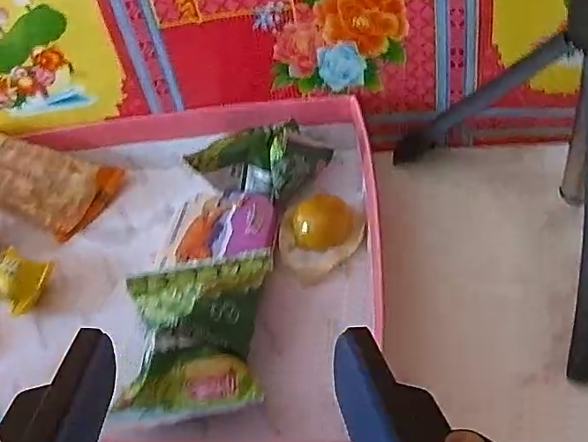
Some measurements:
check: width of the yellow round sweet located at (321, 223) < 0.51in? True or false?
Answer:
False
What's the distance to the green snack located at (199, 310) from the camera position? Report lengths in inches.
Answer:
7.2in
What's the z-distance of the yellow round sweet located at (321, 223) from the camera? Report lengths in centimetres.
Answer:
22.6cm
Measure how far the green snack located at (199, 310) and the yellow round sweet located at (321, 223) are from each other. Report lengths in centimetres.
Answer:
7.1cm
